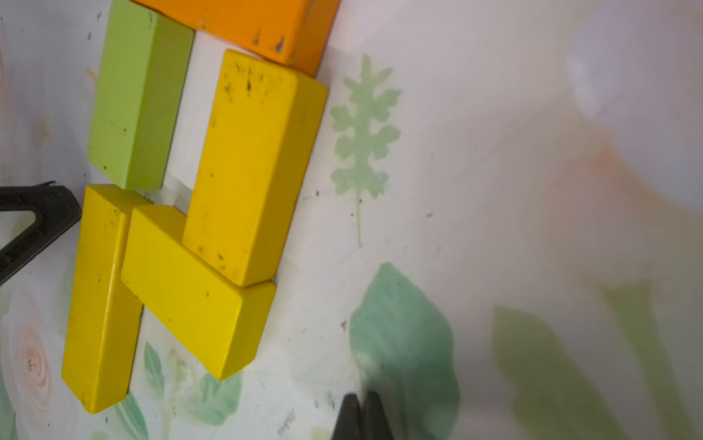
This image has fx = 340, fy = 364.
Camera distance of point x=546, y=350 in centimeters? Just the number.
7.6
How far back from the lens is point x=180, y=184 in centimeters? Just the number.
13.5
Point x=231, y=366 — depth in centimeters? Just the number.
11.3
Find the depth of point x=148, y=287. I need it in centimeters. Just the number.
12.6
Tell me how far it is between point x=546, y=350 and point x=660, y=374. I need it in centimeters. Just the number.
2.0
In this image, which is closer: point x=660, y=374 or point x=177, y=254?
point x=660, y=374
